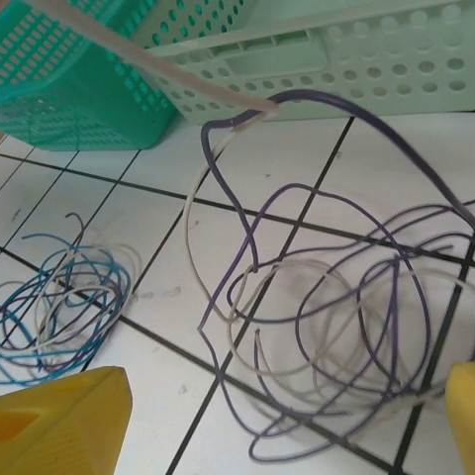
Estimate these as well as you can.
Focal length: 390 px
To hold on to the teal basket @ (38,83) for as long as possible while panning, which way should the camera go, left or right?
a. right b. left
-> b
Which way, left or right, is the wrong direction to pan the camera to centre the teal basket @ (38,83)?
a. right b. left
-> a
